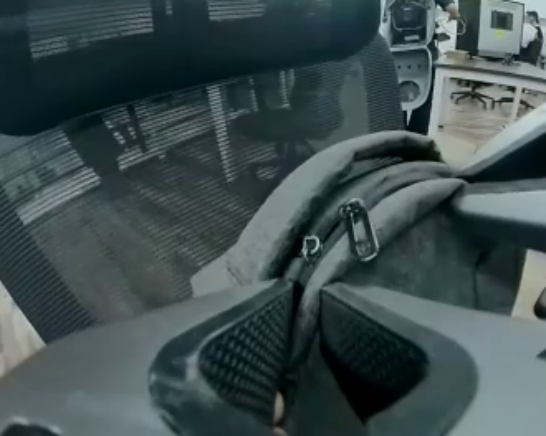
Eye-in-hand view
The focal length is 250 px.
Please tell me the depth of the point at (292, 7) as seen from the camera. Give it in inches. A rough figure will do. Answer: In this image, the depth of the point at (292, 7) is roughly 7 inches.
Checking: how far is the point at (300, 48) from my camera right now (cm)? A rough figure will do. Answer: The distance from the camera to the point at (300, 48) is 20 centimetres.
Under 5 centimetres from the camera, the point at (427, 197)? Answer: No.
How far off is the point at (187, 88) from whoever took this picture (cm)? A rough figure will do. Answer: The range from the camera to the point at (187, 88) is 20 centimetres.
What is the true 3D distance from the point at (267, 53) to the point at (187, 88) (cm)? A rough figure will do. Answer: The actual distance between the point at (267, 53) and the point at (187, 88) is close to 8 centimetres.
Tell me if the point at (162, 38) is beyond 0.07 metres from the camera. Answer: Yes.
